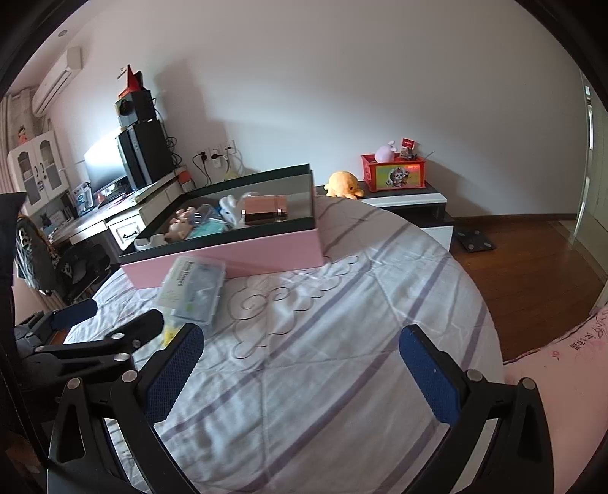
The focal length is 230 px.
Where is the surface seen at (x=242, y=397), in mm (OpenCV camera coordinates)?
(-41, 99, 146)

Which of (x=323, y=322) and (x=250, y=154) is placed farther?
(x=250, y=154)

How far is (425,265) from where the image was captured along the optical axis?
0.216 m

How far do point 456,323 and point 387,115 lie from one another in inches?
52.23

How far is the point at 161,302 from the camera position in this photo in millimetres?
183

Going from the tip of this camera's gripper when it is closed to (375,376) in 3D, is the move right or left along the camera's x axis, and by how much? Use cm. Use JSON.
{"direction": "right", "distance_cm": 5.0}

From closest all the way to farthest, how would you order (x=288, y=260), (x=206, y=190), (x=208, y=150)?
(x=288, y=260) < (x=206, y=190) < (x=208, y=150)

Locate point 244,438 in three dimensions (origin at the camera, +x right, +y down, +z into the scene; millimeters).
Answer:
(-36, 118, 118)

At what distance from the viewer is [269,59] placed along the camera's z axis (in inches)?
36.58

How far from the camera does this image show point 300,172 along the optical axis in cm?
41.4

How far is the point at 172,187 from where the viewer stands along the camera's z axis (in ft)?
3.849

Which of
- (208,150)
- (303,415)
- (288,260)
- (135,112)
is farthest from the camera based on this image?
(208,150)

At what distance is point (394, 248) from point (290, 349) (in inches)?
6.18

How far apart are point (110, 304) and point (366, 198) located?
1.114 meters

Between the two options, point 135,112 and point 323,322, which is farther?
point 135,112

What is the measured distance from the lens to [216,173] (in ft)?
4.324

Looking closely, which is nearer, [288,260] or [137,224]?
[288,260]

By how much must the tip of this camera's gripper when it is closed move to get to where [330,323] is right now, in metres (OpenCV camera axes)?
(0.024, 0.016, 0.057)

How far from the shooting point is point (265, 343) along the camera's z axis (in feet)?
0.602

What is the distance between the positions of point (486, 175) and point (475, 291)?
5.414ft

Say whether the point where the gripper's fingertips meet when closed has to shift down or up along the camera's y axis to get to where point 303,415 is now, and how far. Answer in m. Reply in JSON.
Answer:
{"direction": "down", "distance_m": 0.064}

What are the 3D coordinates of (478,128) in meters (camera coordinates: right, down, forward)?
(1.167, -0.862, 1.008)

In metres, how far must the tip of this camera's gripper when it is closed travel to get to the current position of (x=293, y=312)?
0.077

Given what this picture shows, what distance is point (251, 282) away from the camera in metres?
0.253

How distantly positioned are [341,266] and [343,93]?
4.036ft

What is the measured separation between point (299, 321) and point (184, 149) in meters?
1.480

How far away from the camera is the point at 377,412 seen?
0.389ft
